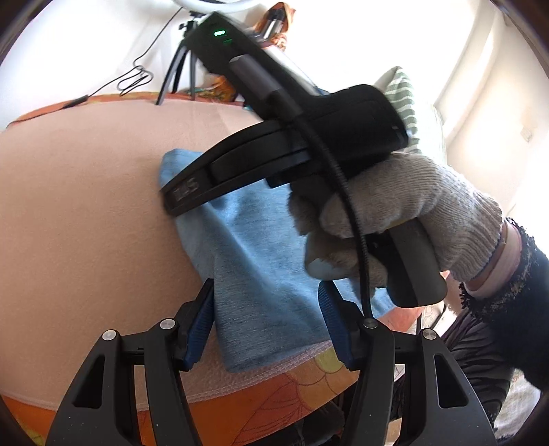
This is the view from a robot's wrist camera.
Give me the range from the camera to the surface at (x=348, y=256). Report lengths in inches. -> The surface at (x=348, y=256) sits about 3.6 in away.
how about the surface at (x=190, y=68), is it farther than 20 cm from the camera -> yes
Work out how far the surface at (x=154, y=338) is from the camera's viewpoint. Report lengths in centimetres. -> I'd estimate 6.4 cm.
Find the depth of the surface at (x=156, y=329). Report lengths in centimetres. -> 6.9 cm or so.
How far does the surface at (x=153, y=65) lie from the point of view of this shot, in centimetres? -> The camera is 35.1 cm from the surface at (x=153, y=65).
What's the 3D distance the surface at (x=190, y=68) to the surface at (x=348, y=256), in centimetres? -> 52.4 cm
